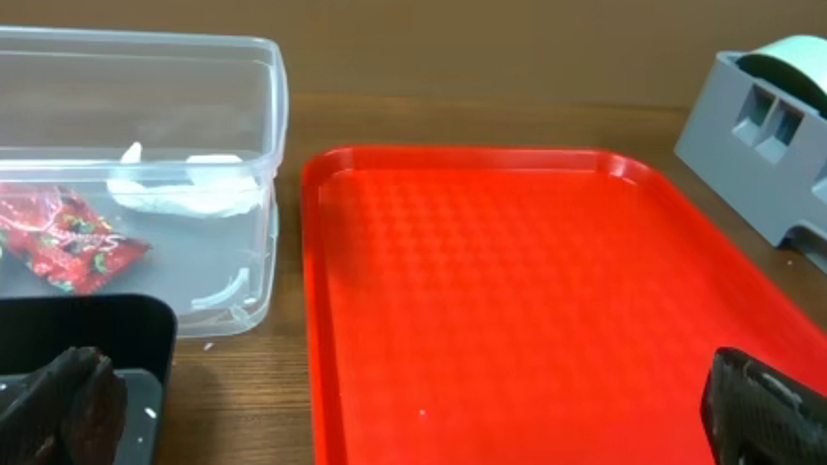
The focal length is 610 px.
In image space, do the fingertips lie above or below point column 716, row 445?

above

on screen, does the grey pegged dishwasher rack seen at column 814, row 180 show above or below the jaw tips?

above

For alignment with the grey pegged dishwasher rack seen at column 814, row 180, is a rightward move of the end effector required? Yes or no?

yes

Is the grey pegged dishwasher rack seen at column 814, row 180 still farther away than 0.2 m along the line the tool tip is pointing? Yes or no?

yes

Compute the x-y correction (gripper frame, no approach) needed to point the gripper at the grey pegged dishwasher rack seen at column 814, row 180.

0.286 m right; 0.127 m down

